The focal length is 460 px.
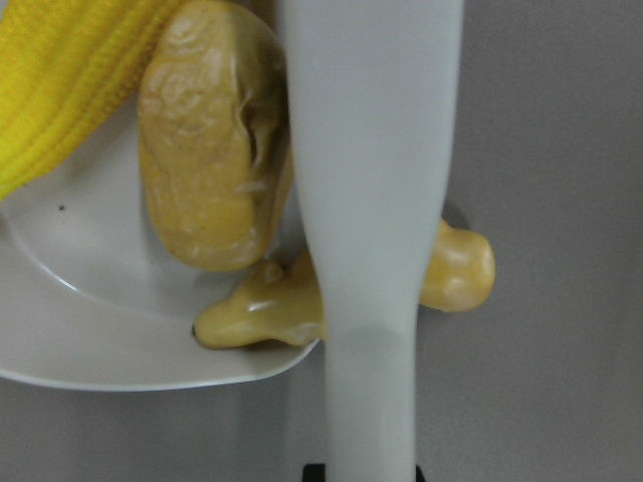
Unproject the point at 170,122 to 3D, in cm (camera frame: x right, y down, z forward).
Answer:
(-4.8, -3.7, 14.7)

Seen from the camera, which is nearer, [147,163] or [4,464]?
[147,163]

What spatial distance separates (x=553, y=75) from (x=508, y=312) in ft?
0.364

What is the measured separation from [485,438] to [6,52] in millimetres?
273

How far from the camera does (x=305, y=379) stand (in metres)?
0.240

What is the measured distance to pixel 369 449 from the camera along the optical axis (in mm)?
123

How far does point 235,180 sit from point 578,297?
0.576 feet

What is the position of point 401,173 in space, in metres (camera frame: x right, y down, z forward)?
(0.019, -0.016, 0.110)

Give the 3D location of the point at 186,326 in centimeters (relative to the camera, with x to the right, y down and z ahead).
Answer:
(-6.4, 4.1, 21.8)

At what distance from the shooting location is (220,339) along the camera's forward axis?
0.655 ft

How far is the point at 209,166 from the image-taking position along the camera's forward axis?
15.2 centimetres

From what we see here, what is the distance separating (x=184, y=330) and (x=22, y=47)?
0.129 metres

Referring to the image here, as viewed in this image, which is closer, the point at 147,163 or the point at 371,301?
the point at 371,301

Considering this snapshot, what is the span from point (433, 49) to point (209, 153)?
0.078 meters

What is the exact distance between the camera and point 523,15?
0.646 ft

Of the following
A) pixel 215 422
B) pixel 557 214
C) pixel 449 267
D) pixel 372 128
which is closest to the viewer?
pixel 372 128

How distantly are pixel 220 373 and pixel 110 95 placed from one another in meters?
0.121

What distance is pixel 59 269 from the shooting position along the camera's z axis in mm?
220

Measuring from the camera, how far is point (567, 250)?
8.66 inches

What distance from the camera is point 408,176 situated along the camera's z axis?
0.110 meters

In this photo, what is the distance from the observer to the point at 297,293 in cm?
18.7

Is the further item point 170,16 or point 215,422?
point 215,422

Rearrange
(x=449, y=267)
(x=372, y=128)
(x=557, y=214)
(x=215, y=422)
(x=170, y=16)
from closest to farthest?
(x=372, y=128)
(x=170, y=16)
(x=449, y=267)
(x=557, y=214)
(x=215, y=422)
